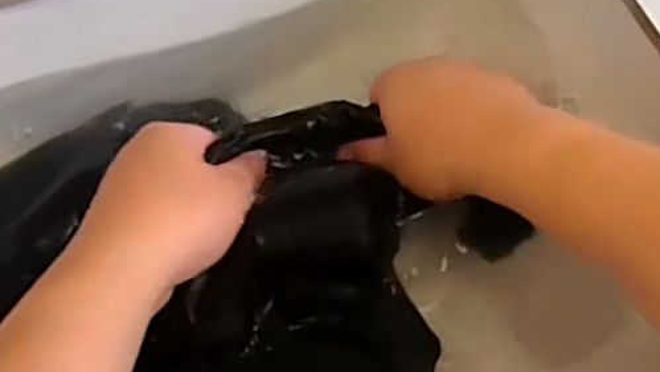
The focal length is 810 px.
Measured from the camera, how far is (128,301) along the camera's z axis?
0.35 m

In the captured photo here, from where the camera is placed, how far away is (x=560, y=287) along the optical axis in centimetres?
42.1

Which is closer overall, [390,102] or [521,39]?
[390,102]

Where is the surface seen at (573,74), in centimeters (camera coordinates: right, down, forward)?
(14.2, -6.5, 46.1)

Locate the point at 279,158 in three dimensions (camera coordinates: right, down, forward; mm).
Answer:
(-28, -16, 466)

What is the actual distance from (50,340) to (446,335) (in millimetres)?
201

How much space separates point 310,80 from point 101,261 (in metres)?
0.24

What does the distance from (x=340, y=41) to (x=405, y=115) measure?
163 millimetres

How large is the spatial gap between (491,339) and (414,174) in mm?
97

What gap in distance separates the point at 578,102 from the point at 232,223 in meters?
0.21

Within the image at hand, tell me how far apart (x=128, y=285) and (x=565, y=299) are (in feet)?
0.72

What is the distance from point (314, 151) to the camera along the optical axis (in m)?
0.47

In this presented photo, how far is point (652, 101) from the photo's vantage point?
0.42 m

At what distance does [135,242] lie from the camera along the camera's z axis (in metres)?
0.36

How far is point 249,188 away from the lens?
424 millimetres

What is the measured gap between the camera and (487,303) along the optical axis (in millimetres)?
430

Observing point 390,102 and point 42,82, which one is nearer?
point 390,102

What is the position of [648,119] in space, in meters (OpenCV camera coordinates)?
(0.172, -0.036, 0.423)

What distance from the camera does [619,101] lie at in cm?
43.7

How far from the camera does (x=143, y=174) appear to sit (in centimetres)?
38.3
